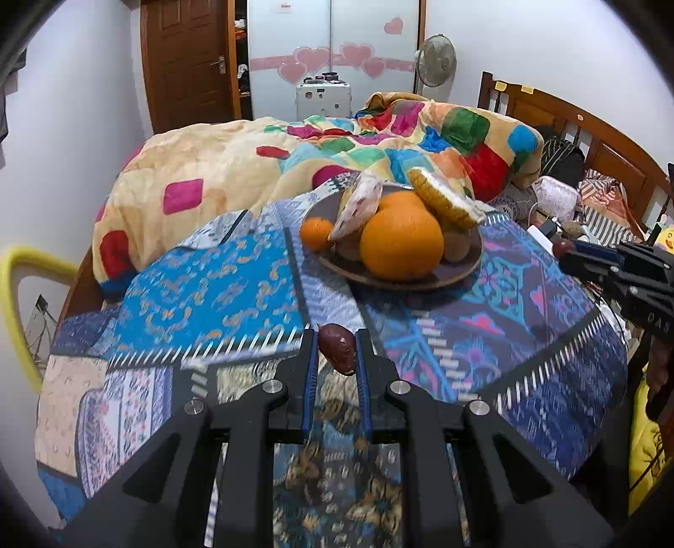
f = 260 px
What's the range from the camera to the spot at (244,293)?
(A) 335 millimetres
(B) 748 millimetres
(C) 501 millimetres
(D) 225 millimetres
(D) 225 millimetres

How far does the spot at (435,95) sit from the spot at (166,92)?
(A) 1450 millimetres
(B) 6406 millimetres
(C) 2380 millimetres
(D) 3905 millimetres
(C) 2380 millimetres

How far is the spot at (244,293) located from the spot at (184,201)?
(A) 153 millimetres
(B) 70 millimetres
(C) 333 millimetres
(C) 333 millimetres

